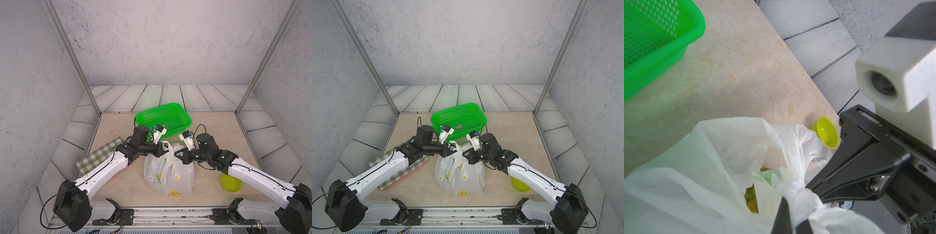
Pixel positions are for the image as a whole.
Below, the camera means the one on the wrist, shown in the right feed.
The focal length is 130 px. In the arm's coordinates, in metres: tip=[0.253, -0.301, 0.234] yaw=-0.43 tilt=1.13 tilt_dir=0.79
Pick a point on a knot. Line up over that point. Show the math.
Knot: pixel (796, 195)
Spot straight below the gripper: (787, 198)
Error right in the picture ≈ -0.004 m
Error up in the picture ≈ 0.001 m
Picture right, in the arm's axes = (cos(yaw), sin(yaw)) = (cos(-0.43), sin(-0.43)) = (0.909, -0.417)
Picture up, in the arm's axes = (-sin(yaw), cos(yaw)) = (0.417, 0.909)
Move = error right × picture right + error up × picture up = -0.004 × (0.909, -0.417) + 0.001 × (0.417, 0.909) = (-0.003, 0.003) m
Goal = tip + move = (0.253, -0.301) + (-0.003, 0.003) = (0.250, -0.298) m
Distance to move = √((-0.003)² + 0.003²) = 0.004 m
Already lined up (within 0.02 m)? 0.004 < 0.02, so yes
